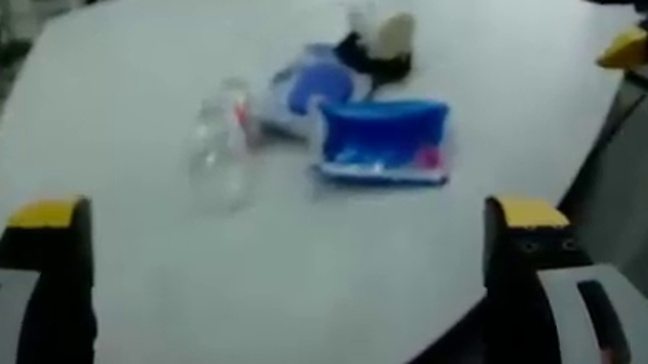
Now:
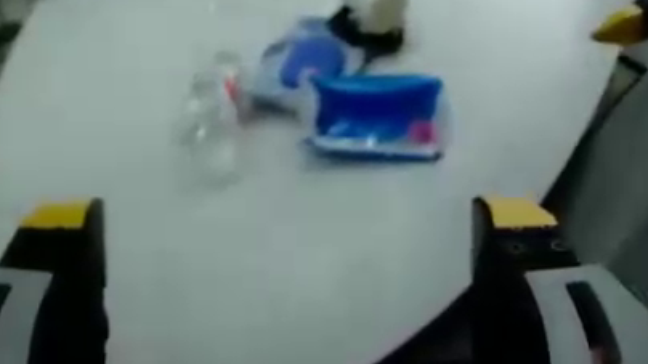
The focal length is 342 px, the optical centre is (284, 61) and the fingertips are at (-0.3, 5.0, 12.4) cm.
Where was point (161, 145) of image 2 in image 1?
[169, 168]
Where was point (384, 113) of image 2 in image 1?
[391, 138]
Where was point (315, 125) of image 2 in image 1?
[322, 152]
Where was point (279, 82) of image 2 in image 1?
[288, 109]
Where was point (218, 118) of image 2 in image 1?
[226, 144]
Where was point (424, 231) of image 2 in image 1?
[430, 253]
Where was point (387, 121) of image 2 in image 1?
[394, 147]
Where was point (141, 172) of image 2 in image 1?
[149, 194]
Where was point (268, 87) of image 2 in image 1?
[277, 113]
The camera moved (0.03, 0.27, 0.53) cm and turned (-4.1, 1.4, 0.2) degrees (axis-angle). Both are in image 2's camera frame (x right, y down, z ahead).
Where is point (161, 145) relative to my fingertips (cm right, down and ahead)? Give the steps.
Same point in image 1: (169, 168)
Lens distortion: small
Corrected for the turn = (169, 168) rotated by (4.1, -1.4, -0.2) degrees = (162, 143)
Parallax in y = 143 − 145 = -2 px, too small to triangulate
Depth ≈ 33.2 cm
Right of the camera ≈ -12.8 cm
Down from the camera ≈ 8.7 cm
Offset = (right, down, depth) − fingertips = (-12.8, 8.7, 33.2) − (-0.3, 5.0, 12.4) = (-12.5, 3.7, 20.8) cm
Would the fingertips close on that exact spot? no
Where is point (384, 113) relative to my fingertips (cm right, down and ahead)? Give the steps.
Same point in image 1: (391, 138)
Lens distortion: small
Corrected for the turn = (391, 138) rotated by (4.1, -1.4, -0.2) degrees = (381, 112)
Parallax in x = 381 − 384 = -3 px, too small to triangulate
Depth ≈ 30.6 cm
Right of the camera ≈ 9.3 cm
Down from the camera ≈ 4.8 cm
Offset = (right, down, depth) − fingertips = (9.3, 4.8, 30.6) − (-0.3, 5.0, 12.4) = (9.6, -0.2, 18.2) cm
Would the fingertips close on that exact spot? no
